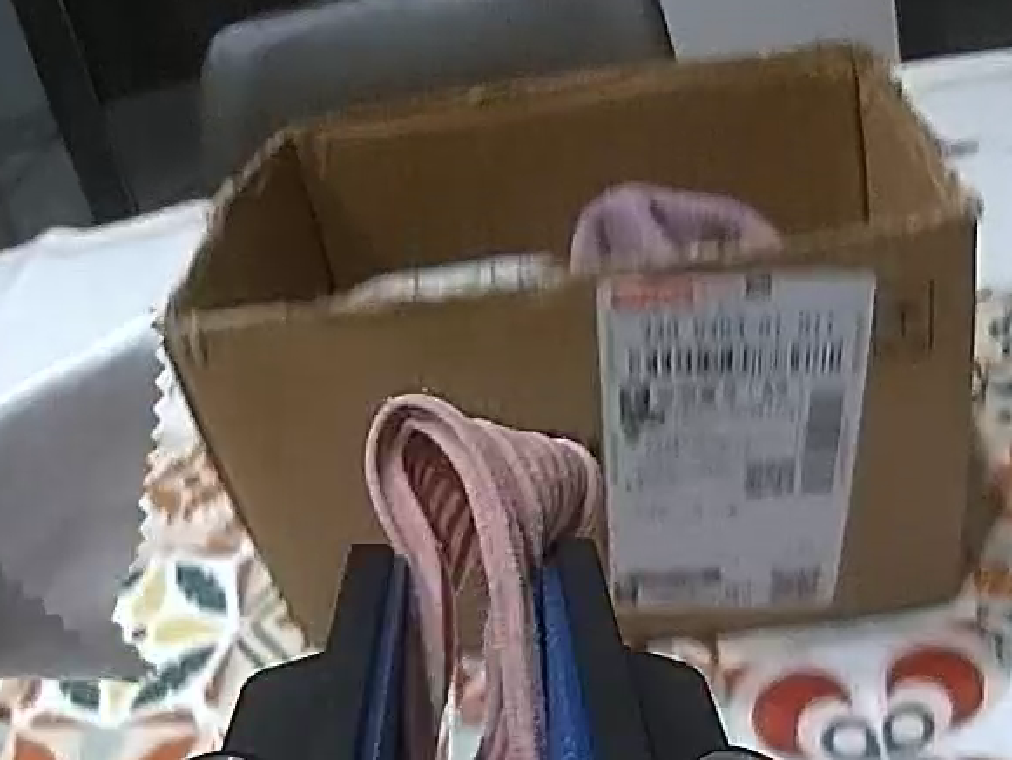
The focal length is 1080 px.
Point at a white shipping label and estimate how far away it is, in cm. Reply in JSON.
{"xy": [734, 377], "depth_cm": 28.4}
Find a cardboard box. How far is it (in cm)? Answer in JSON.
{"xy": [290, 368], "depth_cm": 30.1}
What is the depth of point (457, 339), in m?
0.288
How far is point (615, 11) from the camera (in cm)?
74.9
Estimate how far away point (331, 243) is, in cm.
44.4
